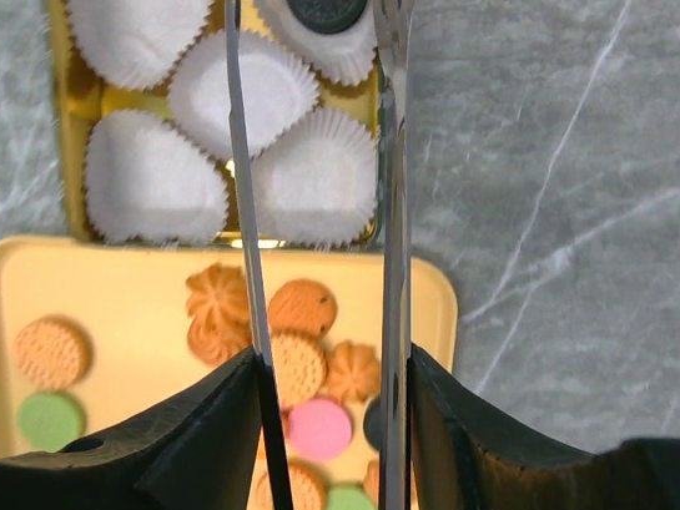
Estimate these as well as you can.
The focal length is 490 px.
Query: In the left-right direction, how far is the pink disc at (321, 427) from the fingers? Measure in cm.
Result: left: 1.5 centimeters
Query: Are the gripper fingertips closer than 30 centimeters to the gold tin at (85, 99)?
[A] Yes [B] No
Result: A
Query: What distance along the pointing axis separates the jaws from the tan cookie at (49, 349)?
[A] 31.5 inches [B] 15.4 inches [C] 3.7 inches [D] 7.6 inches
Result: C
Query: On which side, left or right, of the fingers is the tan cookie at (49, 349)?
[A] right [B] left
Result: B
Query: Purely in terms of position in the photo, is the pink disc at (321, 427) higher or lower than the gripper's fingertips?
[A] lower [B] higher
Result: A
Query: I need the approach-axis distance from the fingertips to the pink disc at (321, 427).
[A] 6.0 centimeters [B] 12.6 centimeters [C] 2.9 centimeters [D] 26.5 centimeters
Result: A
